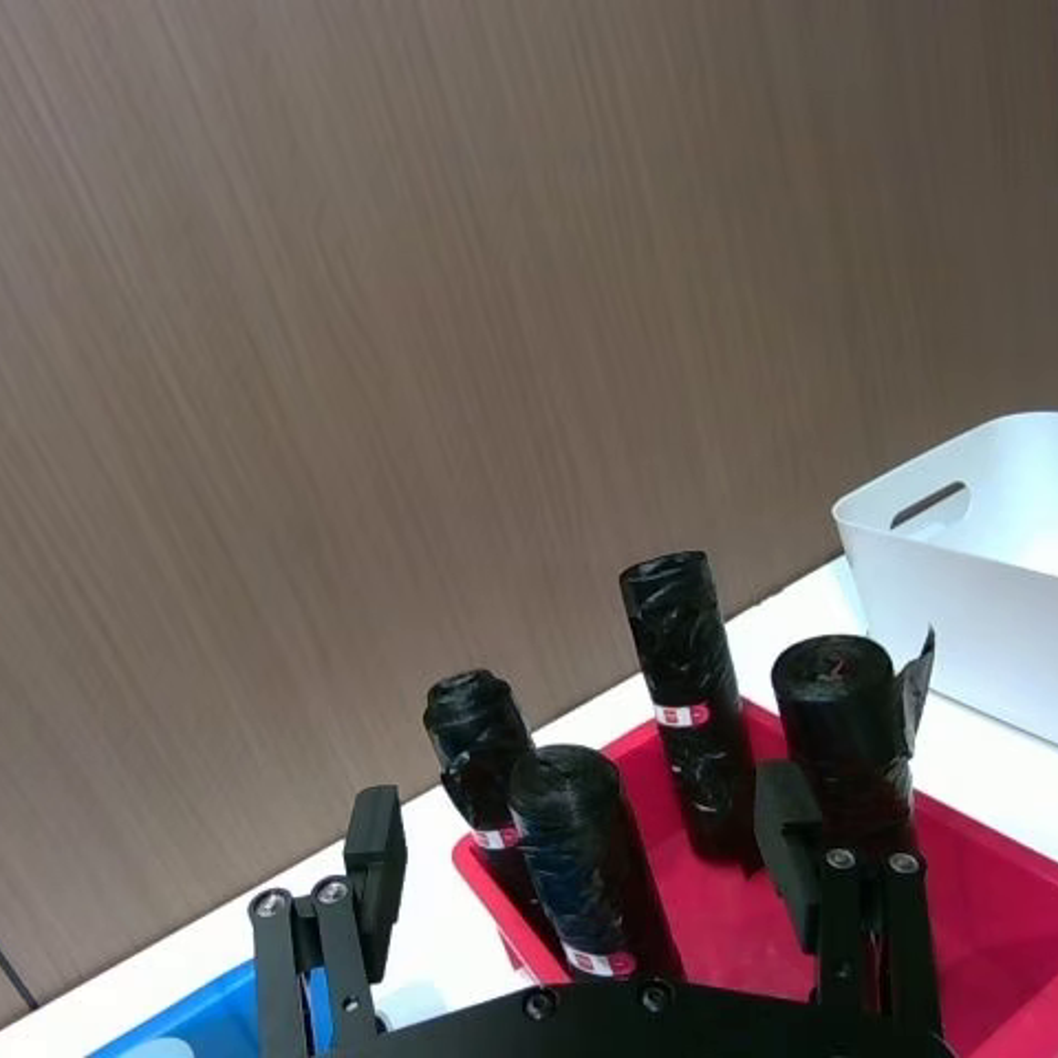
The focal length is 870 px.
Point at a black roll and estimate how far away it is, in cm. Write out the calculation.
Location: (580, 843)
Opposite edges: (536, 887), (643, 852)
Size in pixels = sqrt((643 - 536)^2 + (887 - 852)^2) = 113 px
Physical size ≈ 4.0 cm
Distance from the camera = focal length * physical size / size in pixels = 870 * 4.0 / 113 = 30.8 cm
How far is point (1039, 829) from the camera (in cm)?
42.5
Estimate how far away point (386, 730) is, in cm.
58.7
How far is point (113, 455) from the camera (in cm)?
48.4
